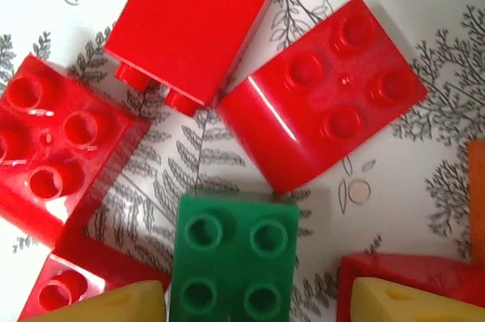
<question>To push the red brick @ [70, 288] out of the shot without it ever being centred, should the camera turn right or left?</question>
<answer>right</answer>
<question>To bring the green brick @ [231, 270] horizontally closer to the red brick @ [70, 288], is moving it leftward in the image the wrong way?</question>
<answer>no</answer>
